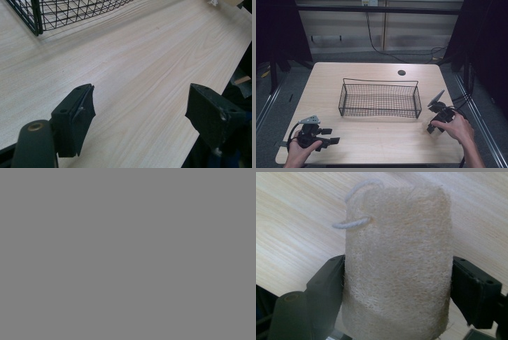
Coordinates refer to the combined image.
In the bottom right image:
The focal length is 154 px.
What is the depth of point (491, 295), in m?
0.066
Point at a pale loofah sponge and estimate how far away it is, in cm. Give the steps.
Pixel: (396, 262)
Opposite edges: (345, 255), (452, 255)
Size in the image = 452 - 345 = 107 px
Real size ≈ 5.3 cm
Depth = focal length · real size / size in the image = 154 · 5.3 / 107 = 7.6 cm
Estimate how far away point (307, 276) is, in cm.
17.1
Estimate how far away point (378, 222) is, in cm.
6.9
